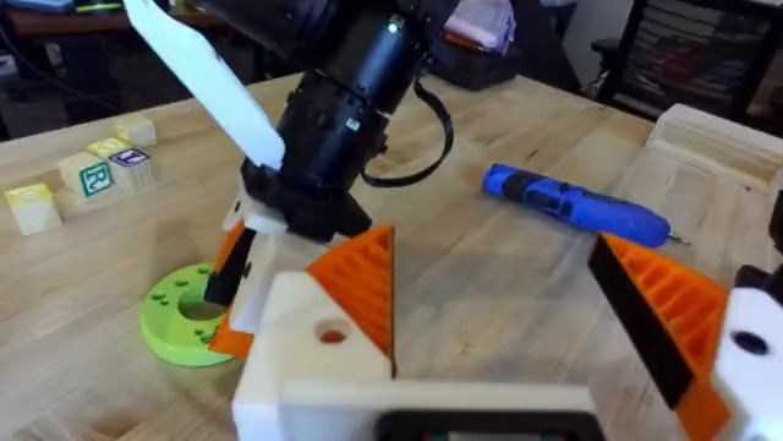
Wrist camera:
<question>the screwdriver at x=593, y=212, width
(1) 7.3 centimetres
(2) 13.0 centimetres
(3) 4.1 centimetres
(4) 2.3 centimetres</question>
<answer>3</answer>
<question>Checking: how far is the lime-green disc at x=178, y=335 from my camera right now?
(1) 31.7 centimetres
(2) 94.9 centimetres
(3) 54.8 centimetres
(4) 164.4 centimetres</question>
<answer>1</answer>
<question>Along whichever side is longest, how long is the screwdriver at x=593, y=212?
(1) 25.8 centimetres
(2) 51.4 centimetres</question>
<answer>1</answer>
